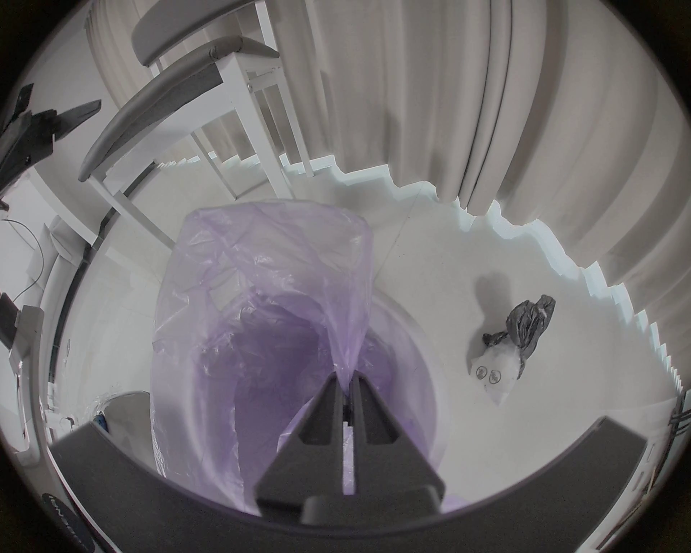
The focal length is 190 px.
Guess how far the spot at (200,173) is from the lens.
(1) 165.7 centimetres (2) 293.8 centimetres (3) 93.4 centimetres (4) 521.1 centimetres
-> (3) 93.4 centimetres
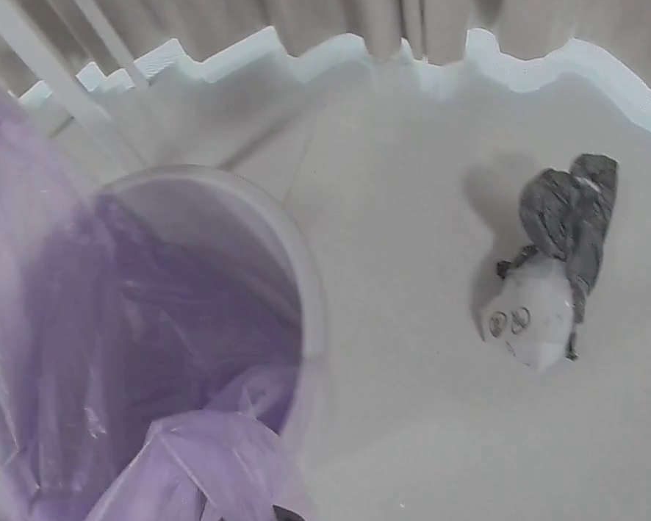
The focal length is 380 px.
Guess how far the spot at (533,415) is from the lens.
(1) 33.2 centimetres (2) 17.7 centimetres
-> (1) 33.2 centimetres
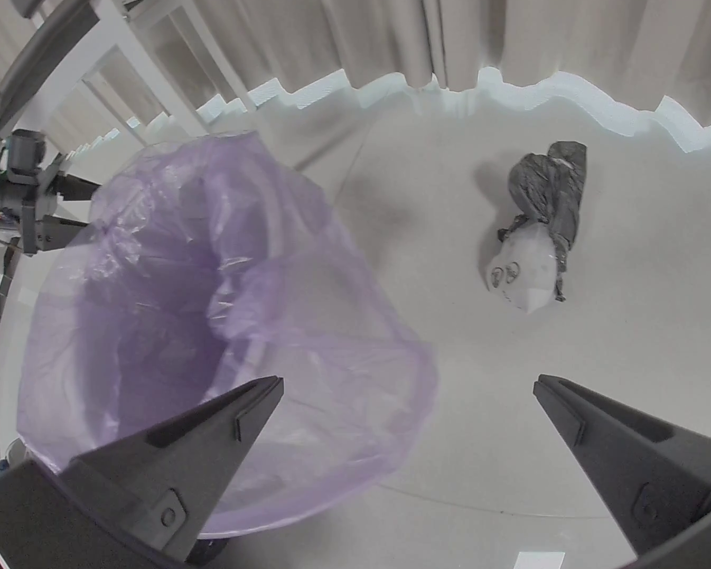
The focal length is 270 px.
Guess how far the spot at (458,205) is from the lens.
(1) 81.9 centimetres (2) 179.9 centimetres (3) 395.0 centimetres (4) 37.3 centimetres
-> (4) 37.3 centimetres
